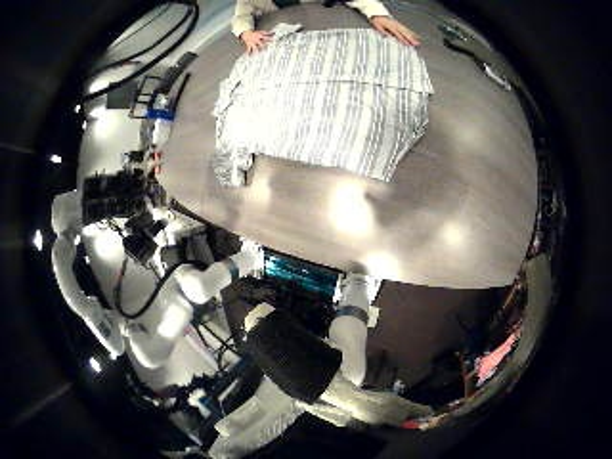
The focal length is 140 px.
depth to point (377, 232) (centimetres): 31.7
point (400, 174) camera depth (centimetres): 26.7
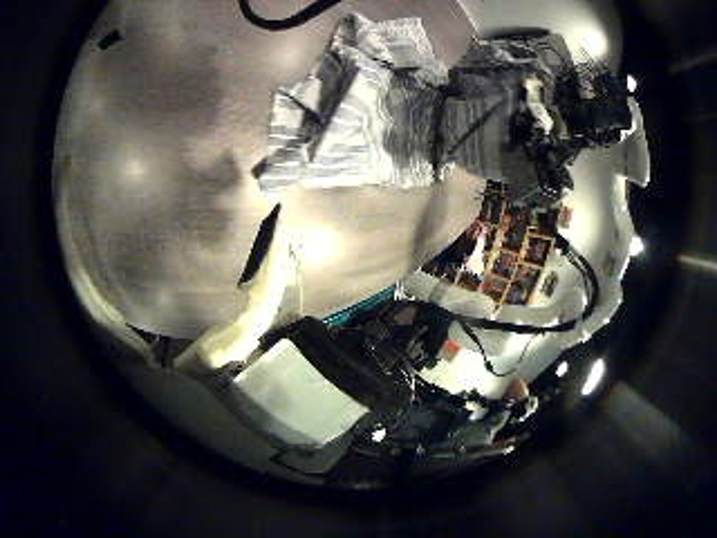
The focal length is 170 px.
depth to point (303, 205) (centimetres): 21.2
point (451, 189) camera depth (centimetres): 49.7
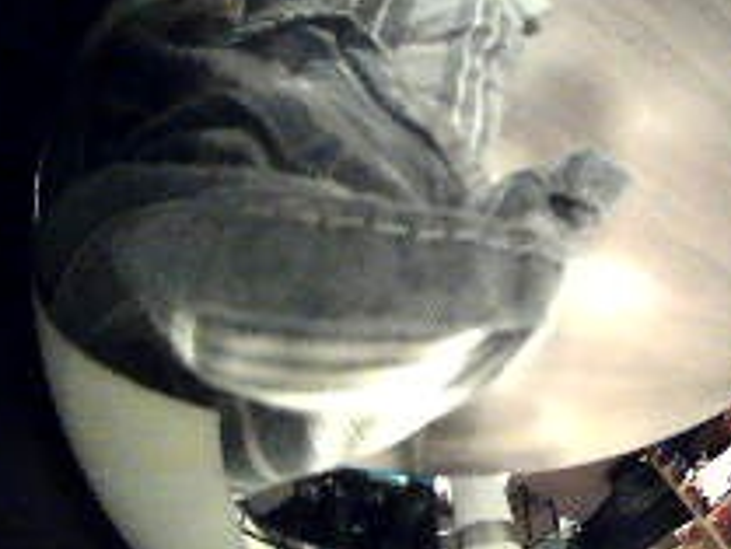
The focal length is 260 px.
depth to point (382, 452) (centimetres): 32.1
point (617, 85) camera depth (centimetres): 12.2
